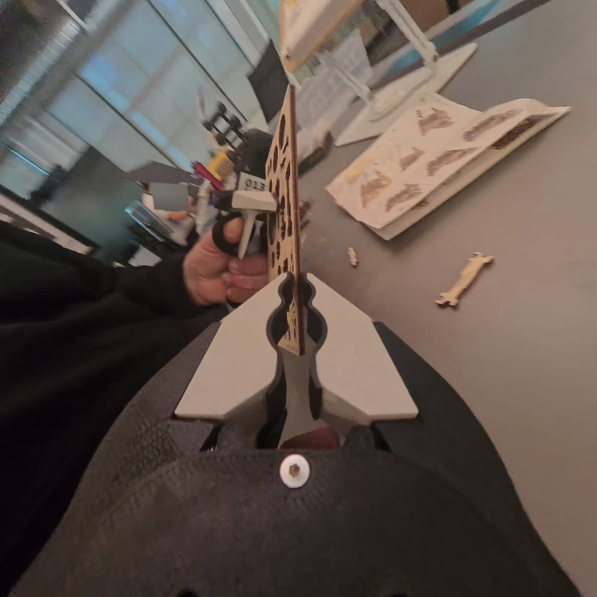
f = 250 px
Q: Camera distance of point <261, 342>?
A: 85 millimeters
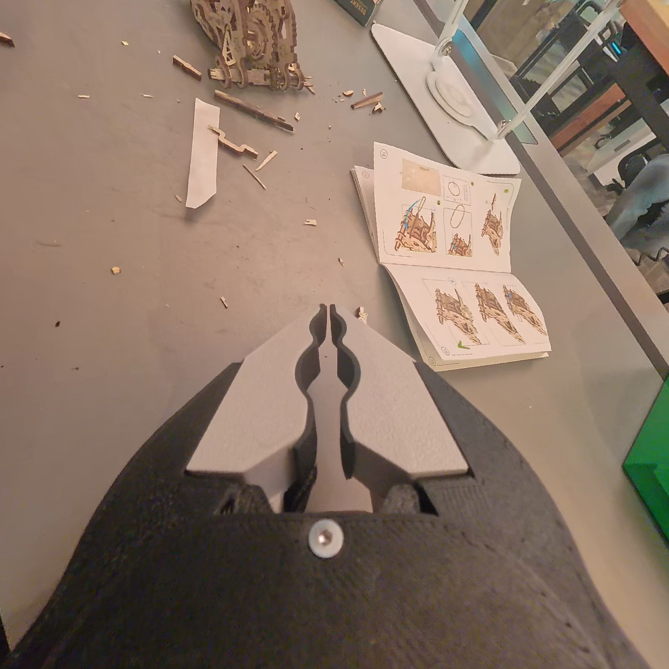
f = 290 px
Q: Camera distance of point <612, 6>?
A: 251 millimeters
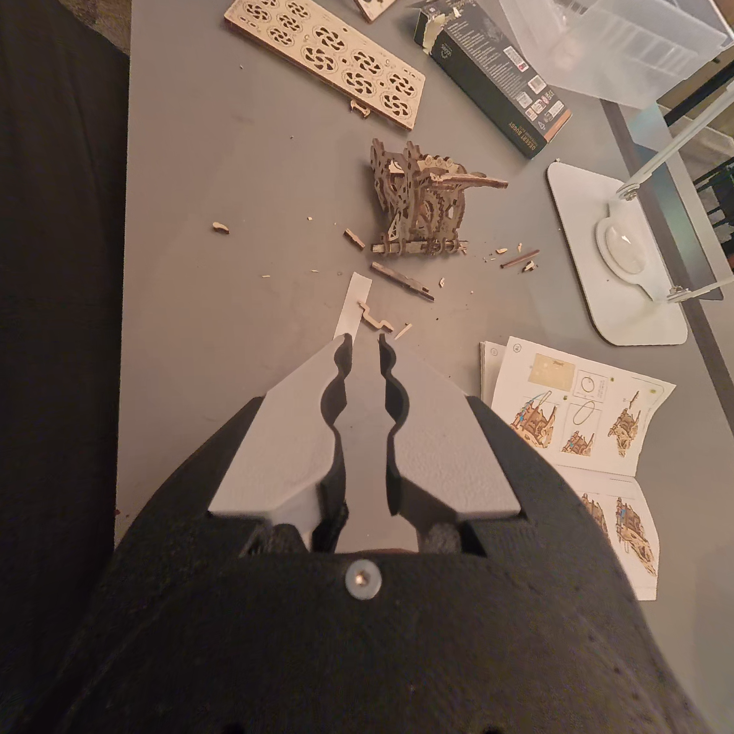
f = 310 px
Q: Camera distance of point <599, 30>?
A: 352 millimeters
